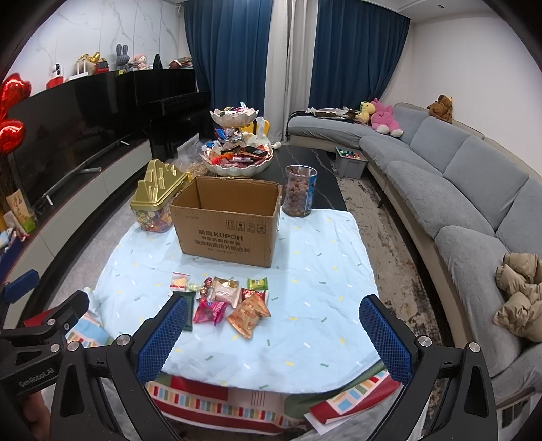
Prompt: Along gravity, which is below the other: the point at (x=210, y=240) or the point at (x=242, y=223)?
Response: point at (x=210, y=240)

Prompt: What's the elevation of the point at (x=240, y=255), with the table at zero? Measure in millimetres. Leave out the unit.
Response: 33

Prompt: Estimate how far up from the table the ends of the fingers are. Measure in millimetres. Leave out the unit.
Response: 273

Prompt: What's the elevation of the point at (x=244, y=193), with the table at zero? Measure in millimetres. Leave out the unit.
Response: 111

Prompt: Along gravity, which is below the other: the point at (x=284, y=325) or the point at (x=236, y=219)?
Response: point at (x=284, y=325)

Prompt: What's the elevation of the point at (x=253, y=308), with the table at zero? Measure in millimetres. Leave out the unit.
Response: 41

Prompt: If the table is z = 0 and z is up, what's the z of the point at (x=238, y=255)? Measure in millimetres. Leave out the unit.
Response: 32

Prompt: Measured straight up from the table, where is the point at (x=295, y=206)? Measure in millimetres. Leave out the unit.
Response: 36

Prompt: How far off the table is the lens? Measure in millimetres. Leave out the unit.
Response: 385

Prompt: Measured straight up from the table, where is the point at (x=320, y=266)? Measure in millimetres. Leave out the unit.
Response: 0

